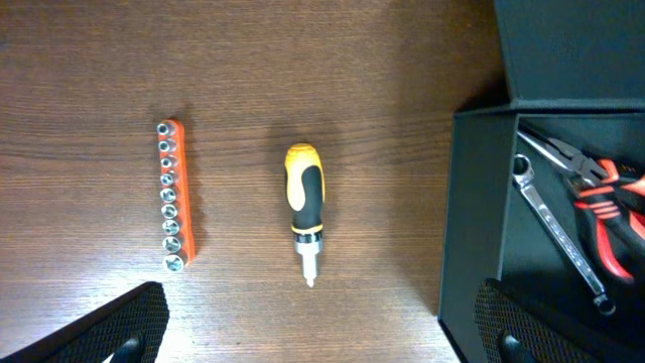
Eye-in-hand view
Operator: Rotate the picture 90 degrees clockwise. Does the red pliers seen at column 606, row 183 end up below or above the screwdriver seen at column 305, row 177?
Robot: below
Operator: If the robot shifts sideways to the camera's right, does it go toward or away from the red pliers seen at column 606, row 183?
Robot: toward
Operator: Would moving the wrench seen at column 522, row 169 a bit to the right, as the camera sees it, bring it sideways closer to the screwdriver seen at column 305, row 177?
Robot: no
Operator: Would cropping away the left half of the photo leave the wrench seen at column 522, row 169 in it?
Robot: yes
